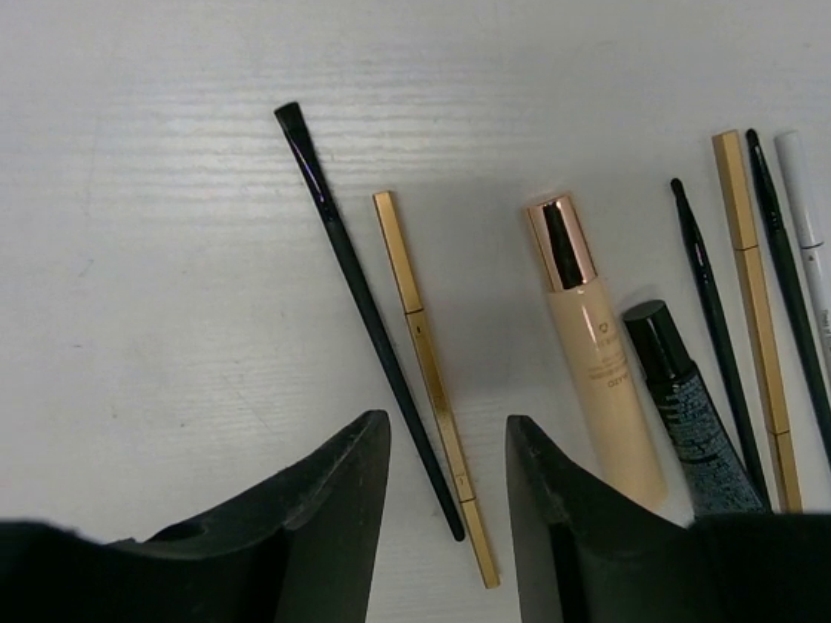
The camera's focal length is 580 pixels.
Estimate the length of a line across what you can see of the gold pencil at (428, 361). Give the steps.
Real span ~ 15.3 cm
Edge pixels: (382, 193), (491, 588)
Apparent span = sqrt((491 - 382)**2 + (588 - 193)**2) = 410 px
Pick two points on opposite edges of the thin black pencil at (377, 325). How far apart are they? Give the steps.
Real span ~ 15.9 cm
Edge pixels: (285, 106), (464, 530)
Apparent span = sqrt((464 - 285)**2 + (530 - 106)**2) = 460 px
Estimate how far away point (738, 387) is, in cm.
21.4
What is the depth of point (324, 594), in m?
0.085
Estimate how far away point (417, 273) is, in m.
0.195
